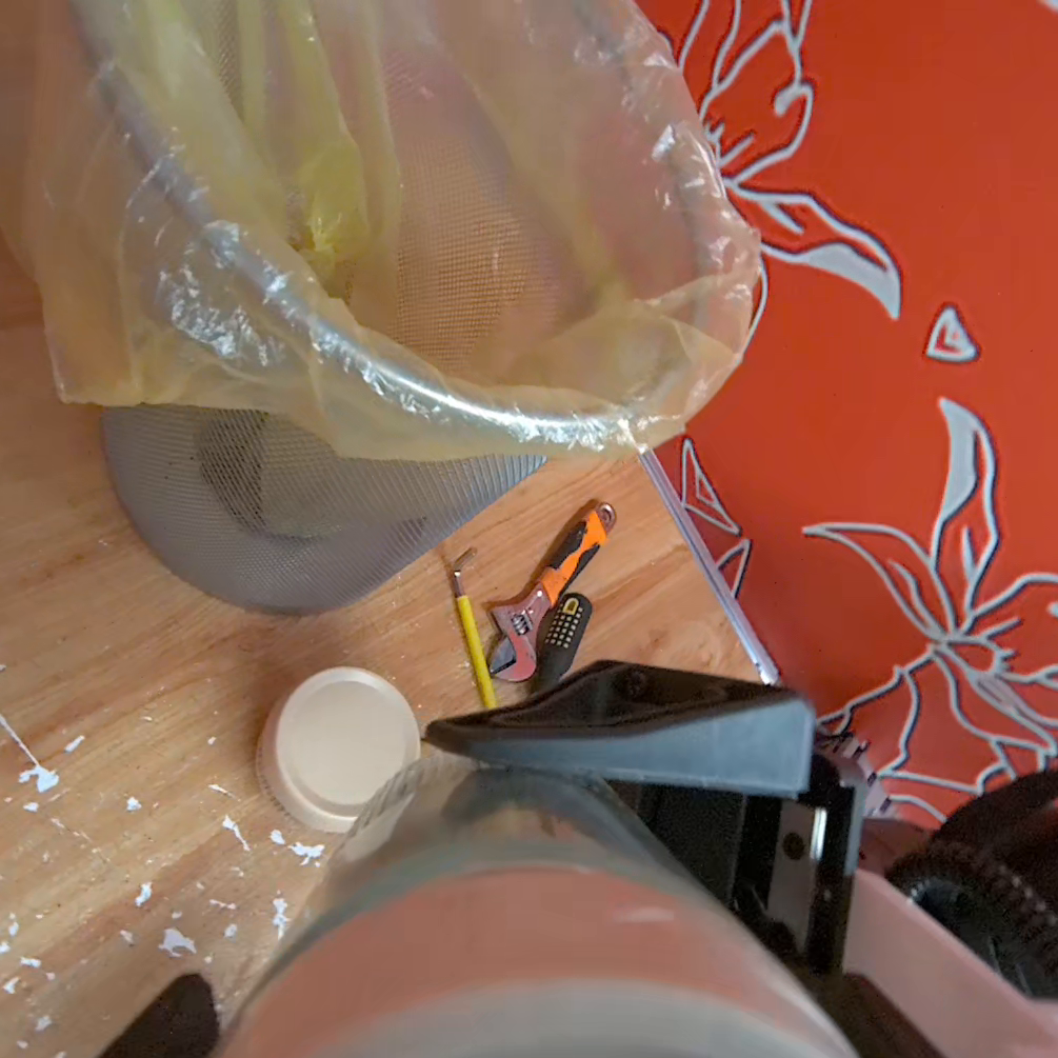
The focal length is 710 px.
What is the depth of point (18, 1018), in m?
0.339
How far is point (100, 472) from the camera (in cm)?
43.0
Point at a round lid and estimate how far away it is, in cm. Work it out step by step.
Position in the image: (340, 739)
Edge pixels: (279, 801), (392, 685)
Size in the image = sqrt((392 - 279)^2 + (801 - 685)^2) = 162 px
Real size: about 8.3 cm
Distance from the camera = focal length * real size / size in the image = 710 * 8.3 / 162 = 36.4 cm
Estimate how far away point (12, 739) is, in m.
0.369
